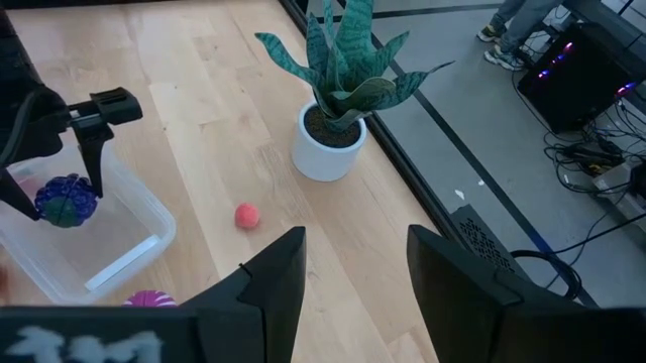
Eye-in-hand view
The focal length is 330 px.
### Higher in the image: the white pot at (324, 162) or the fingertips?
The white pot at (324, 162)

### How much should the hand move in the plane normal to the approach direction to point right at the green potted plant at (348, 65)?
Right: 1.7 centimetres / up: 5.1 centimetres

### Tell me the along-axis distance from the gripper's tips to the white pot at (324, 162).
Approximately 32.3 centimetres

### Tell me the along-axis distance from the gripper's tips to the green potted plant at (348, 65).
Approximately 31.5 centimetres

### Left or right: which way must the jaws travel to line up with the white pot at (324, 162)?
Left

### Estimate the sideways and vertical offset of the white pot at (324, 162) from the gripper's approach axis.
Left: 1.2 centimetres / down: 7.2 centimetres

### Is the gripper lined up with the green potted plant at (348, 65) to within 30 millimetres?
No

